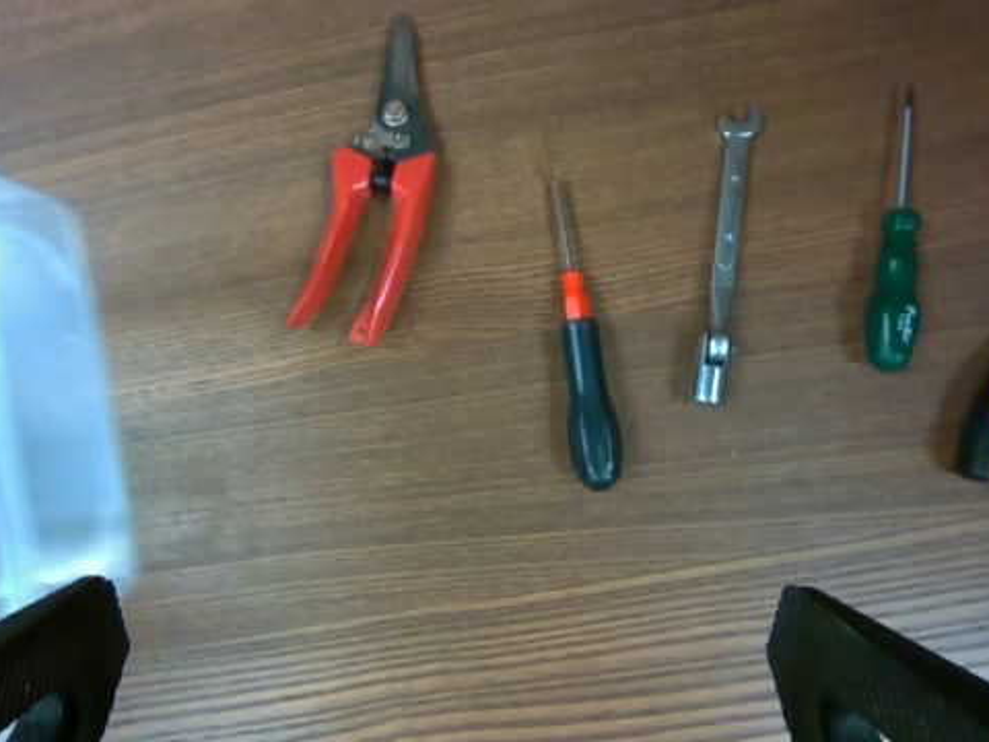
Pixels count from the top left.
[INFO] alignment offset from the gripper's centerline to the silver wrench near <736, 132>: 13.8 centimeters right / 4.2 centimeters up
